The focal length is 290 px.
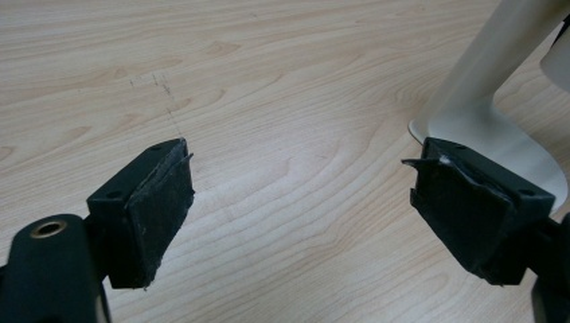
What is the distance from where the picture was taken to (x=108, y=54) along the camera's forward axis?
0.286 m

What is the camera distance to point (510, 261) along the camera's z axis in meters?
0.071

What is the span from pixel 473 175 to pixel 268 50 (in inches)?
11.36

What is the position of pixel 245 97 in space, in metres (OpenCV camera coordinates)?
(-0.038, -0.061, 0.278)

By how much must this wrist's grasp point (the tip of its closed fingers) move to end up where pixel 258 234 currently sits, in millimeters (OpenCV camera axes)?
(-23, 55, 93)

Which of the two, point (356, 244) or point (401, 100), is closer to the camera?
point (356, 244)

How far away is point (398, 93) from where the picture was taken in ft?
1.031

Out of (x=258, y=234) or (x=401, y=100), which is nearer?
(x=258, y=234)

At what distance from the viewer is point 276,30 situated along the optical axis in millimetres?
354

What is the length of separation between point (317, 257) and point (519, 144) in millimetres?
231

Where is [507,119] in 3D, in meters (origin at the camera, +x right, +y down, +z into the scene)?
(0.224, -0.043, 0.292)

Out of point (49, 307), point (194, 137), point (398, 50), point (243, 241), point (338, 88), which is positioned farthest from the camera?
point (398, 50)

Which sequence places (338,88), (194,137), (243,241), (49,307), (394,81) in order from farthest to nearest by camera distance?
(394,81) → (338,88) → (194,137) → (243,241) → (49,307)

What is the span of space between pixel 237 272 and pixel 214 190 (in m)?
0.062

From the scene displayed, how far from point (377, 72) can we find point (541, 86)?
0.217 meters

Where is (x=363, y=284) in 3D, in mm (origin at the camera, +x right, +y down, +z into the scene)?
(51, 80, 190)

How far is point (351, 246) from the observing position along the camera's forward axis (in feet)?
0.671

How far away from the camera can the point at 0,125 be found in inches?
8.73

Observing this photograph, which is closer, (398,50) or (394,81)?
(394,81)

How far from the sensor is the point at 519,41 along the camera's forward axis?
214 mm

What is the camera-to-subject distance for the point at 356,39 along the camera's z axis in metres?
0.367

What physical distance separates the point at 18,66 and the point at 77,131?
3.99 inches

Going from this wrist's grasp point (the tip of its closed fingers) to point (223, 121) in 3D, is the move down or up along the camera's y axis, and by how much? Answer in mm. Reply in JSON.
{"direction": "up", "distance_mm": 30}

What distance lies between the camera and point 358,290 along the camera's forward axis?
18.8cm

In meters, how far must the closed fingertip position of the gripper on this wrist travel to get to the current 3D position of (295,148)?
0.142

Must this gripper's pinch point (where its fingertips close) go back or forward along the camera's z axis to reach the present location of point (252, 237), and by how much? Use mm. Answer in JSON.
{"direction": "forward", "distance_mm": 91}

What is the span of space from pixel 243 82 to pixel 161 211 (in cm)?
22.7
